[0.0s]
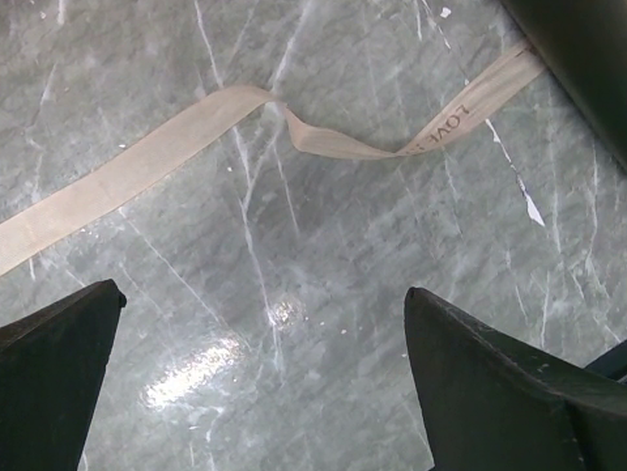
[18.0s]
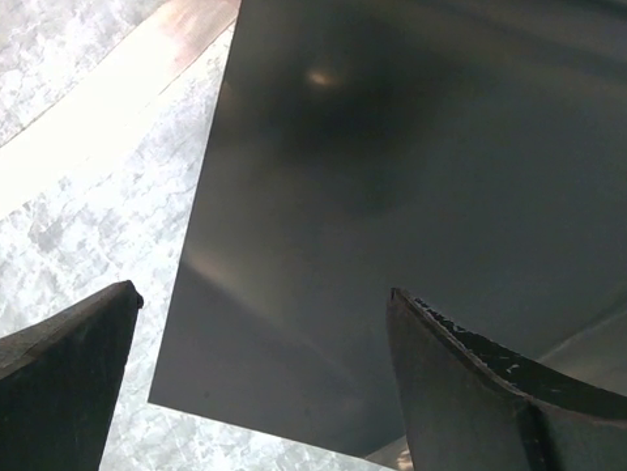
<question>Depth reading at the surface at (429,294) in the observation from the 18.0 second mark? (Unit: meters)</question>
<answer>Approx. 0.254 metres.</answer>
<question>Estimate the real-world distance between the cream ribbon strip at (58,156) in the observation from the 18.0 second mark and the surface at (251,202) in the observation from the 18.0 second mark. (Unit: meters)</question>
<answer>Approx. 0.090 metres.</answer>
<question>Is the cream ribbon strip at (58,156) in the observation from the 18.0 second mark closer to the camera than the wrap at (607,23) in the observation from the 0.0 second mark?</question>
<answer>Yes.</answer>
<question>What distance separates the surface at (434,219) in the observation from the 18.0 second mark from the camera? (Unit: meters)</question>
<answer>Approx. 0.241 metres.</answer>
